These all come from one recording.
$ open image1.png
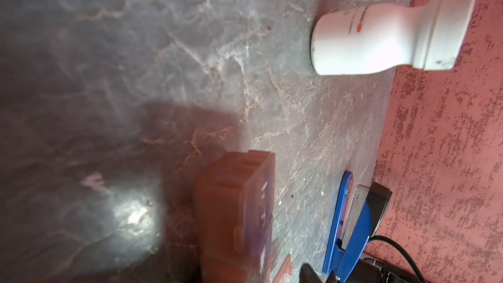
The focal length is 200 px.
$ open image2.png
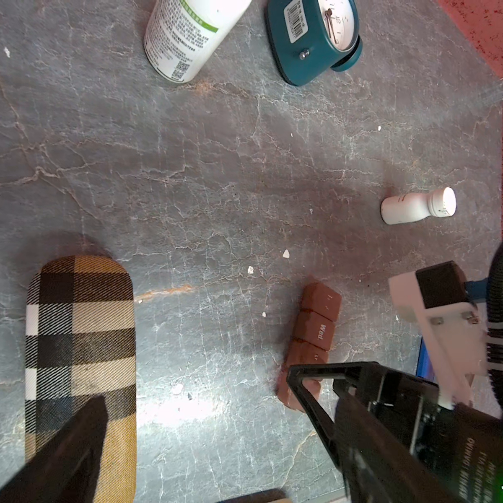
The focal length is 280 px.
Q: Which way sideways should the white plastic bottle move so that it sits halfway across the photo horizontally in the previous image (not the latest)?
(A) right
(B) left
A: (B)
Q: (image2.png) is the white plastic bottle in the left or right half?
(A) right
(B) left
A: (A)
